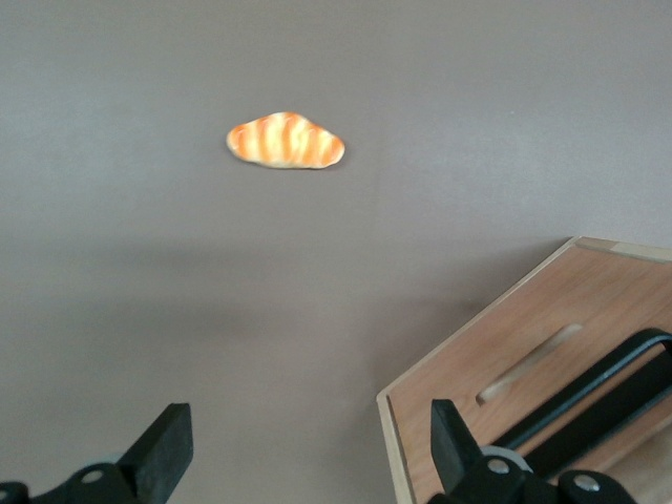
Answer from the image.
<question>Point to the black handle, then give the depth in cm. If it isn't there, say 'can't see it'.</question>
<answer>(620,413), 27 cm</answer>
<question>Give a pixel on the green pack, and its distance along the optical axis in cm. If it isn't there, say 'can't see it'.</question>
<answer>can't see it</answer>
